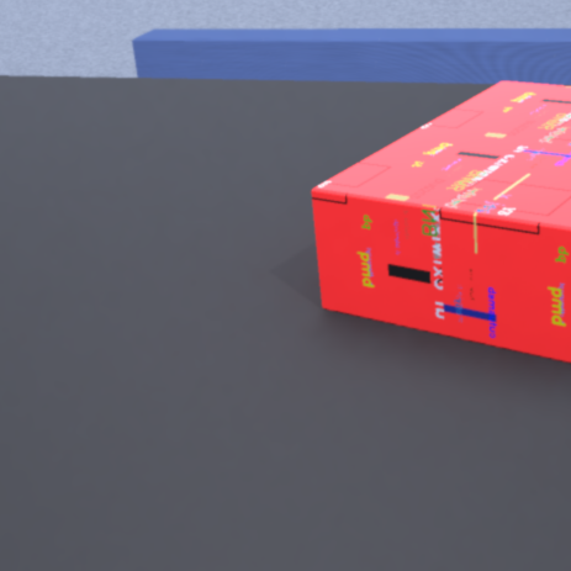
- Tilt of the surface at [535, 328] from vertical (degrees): 0
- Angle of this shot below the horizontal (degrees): 24
